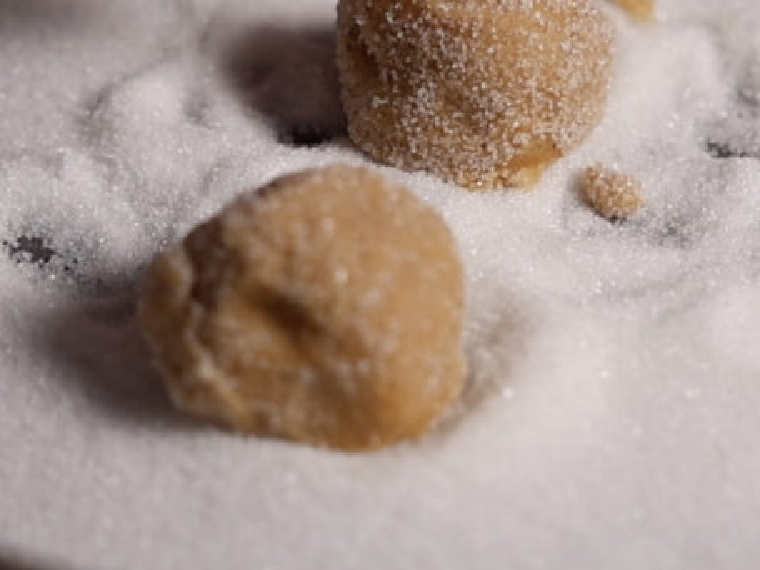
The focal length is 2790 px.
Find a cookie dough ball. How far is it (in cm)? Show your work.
Pixel: (312, 312)
Edges: (139, 319), (459, 305)
Span in pixels = sqrt((459 - 139)**2 + (319 - 305)**2) = 320 px
True span ~ 3.8 cm
Depth = focal length * true span / span in pixels = 2790 * 3.8 / 320 = 33.1 cm
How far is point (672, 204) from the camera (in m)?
0.378
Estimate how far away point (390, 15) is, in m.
0.373
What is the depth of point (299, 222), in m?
0.330
